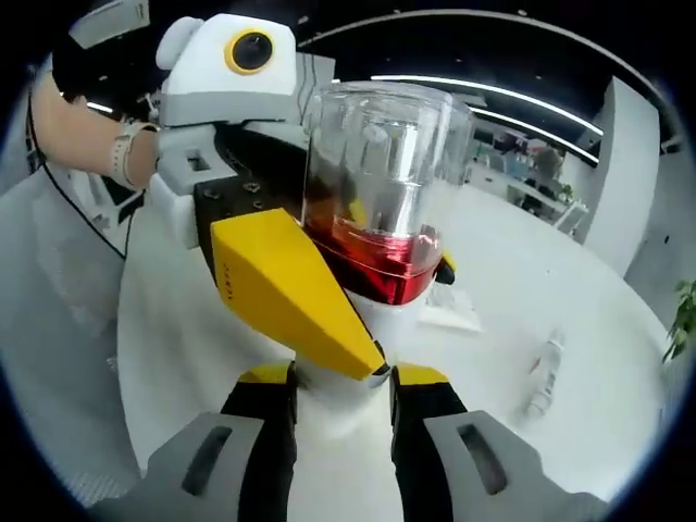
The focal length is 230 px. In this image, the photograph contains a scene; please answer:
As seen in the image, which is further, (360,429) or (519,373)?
(519,373)

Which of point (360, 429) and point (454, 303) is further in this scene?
point (454, 303)

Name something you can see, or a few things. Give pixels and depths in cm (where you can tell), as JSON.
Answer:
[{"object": "tube", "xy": [544, 375]}, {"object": "flat white pack", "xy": [451, 310], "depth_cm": 22.9}]

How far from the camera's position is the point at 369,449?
0.364 ft

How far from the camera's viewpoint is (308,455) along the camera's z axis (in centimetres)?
10.5

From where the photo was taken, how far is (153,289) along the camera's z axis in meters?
0.199

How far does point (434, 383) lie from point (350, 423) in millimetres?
81

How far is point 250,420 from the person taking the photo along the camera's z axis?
5.6cm

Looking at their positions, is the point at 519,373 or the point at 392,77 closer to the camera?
the point at 519,373

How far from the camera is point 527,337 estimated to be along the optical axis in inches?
7.63

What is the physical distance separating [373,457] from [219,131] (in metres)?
0.212

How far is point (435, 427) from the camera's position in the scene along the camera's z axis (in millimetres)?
51

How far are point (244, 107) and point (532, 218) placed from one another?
1.005 metres

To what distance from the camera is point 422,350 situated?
0.602 ft

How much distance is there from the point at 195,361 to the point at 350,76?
5.910 m

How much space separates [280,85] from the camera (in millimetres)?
98

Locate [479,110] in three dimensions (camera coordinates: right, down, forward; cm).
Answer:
(298.8, -337.0, 364.7)

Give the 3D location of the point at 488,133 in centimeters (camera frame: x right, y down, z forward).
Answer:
(309.6, -276.7, 366.2)
